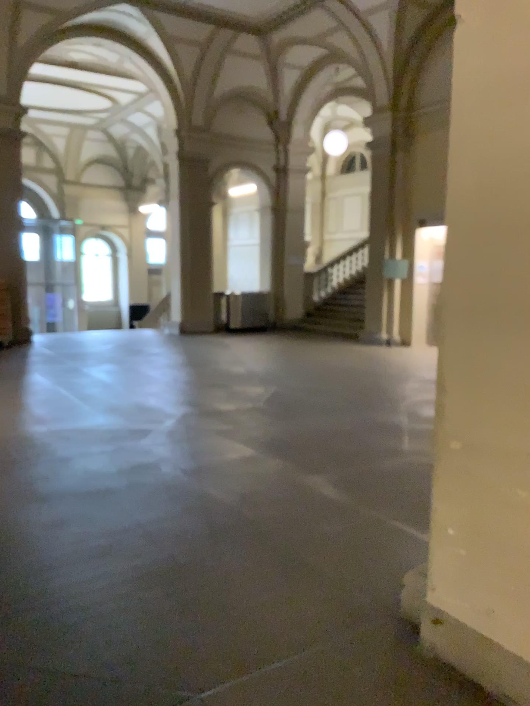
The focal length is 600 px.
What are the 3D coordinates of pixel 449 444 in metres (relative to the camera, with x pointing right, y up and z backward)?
(0.71, -0.36, -2.29)

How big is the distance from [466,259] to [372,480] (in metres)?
2.59

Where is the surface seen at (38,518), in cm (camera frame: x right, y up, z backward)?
(-141, -104, -370)

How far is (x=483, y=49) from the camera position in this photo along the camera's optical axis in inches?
81.4

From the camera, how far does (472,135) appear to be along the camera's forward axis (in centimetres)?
212

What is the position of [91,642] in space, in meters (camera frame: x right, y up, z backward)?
(-0.73, -1.22, -2.49)

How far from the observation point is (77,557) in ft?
10.5

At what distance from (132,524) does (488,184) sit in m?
2.76

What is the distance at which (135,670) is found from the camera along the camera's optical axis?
2328 millimetres

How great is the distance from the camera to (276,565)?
3.16 meters

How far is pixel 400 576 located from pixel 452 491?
37.7 inches

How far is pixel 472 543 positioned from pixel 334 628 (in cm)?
78

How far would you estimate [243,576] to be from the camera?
3039mm

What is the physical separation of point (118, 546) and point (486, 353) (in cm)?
229

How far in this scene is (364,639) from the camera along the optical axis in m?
2.53

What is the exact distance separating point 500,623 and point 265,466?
2.70m

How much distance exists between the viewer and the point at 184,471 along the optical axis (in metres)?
4.56

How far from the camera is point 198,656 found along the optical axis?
241 centimetres
